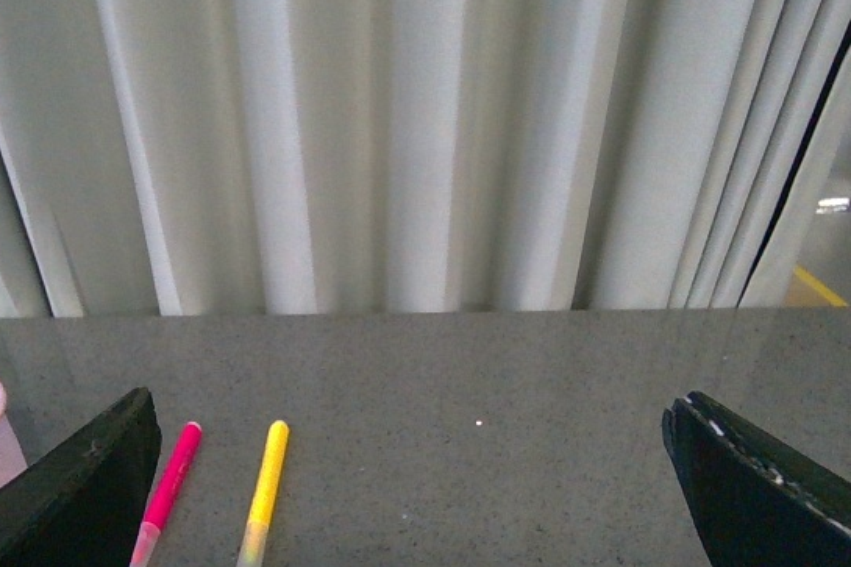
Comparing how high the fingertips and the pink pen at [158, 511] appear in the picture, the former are higher.
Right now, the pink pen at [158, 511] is 38.6cm from the gripper tips.
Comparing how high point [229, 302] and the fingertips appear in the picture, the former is higher.
